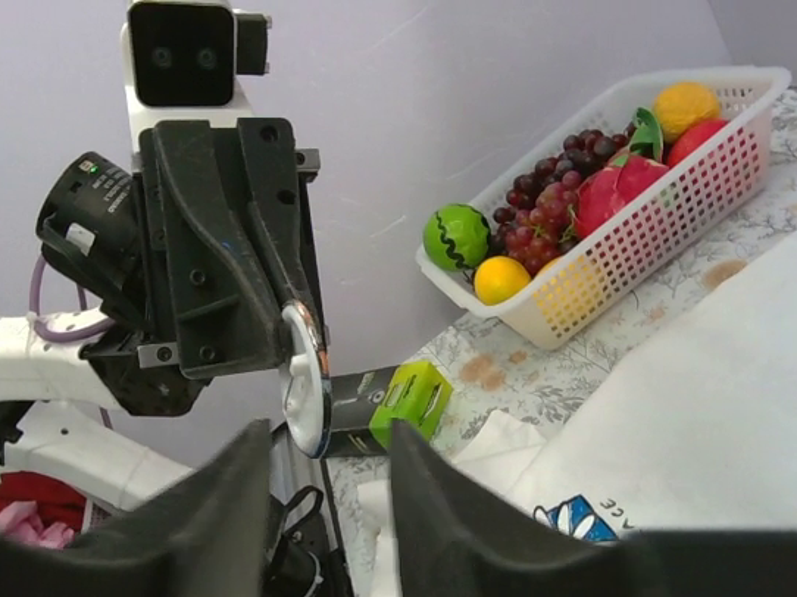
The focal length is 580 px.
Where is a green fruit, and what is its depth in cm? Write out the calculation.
Location: (456, 234)
Opposite edges: (424, 237), (488, 237)
Apparent span = 488 − 424 = 64 px
Actual span ≈ 7.6 cm
Depth = focal length × actual span / apparent span = 580 × 7.6 / 64 = 68.9 cm
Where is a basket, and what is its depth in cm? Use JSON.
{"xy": [727, 169], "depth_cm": 53.3}
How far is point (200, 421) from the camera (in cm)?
87.1
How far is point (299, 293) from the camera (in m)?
0.172
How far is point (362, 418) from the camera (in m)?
0.670
